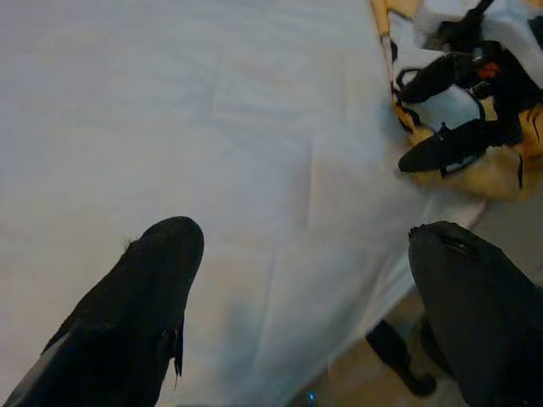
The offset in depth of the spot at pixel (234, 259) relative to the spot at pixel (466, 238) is 6.5 inches.
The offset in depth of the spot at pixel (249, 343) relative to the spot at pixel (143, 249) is 6.4 inches.
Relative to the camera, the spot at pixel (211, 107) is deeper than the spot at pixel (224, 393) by 2.9 inches.
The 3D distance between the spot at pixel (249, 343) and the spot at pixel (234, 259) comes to 2.3 inches.
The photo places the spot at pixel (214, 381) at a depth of 9.0 inches.
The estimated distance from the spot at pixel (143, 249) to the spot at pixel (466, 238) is 3.0 inches.
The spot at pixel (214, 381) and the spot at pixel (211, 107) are 8.5 inches apart.
